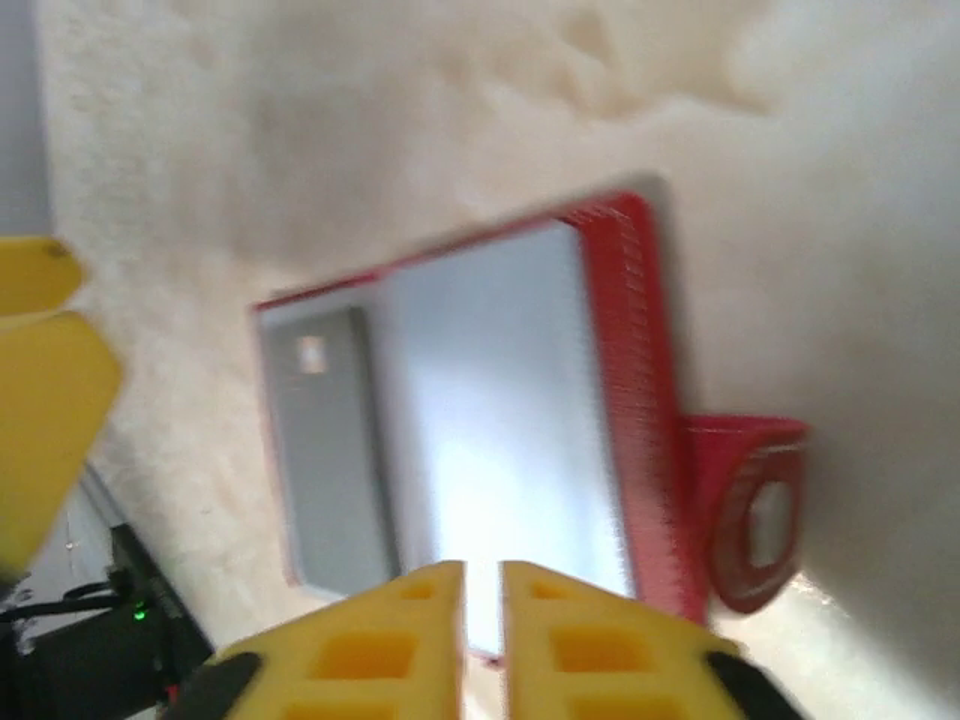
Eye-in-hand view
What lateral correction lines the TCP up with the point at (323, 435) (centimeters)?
left: 4.8 centimetres
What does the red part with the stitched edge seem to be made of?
It seems to be made of leather or imitation leather.
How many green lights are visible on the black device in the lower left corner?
There is one green light.
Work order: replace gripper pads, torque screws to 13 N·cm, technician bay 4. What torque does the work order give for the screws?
The work order gives a torque of 13 N·cm.
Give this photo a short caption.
Open red case below yellow gripper
